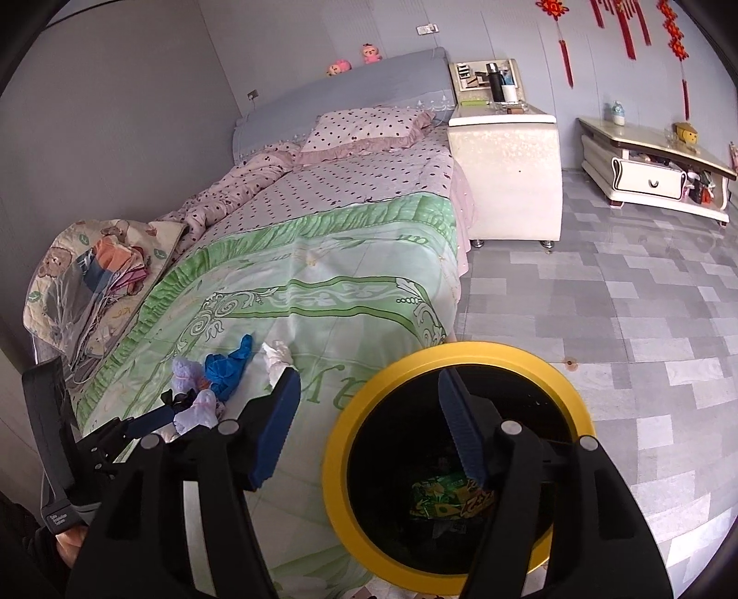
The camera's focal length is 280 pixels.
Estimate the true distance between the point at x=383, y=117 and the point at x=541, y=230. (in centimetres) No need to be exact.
107
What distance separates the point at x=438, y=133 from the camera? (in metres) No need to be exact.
1.34
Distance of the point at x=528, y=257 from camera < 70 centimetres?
no
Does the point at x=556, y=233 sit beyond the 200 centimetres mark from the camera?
no
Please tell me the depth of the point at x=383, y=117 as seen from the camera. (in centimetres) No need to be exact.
140
